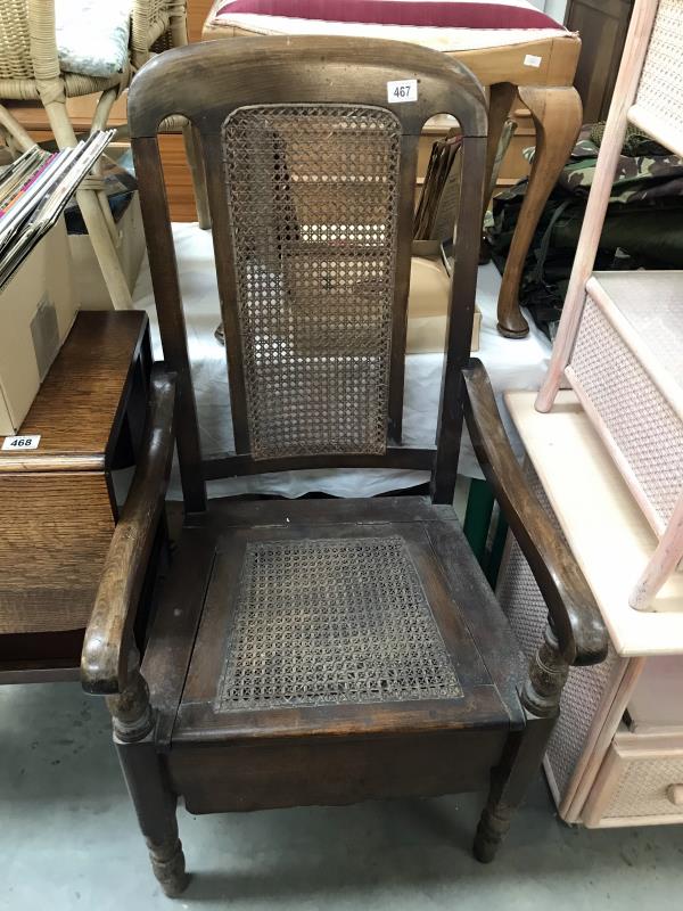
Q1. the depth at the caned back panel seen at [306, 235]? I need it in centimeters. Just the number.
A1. 135.7

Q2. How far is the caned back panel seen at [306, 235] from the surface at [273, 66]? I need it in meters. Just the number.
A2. 0.224

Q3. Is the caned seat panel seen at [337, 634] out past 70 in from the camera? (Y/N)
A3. N

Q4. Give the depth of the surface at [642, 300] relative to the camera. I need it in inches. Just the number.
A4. 54.3

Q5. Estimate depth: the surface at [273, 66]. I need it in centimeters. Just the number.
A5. 123.4

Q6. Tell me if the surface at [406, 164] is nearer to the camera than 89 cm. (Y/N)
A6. N

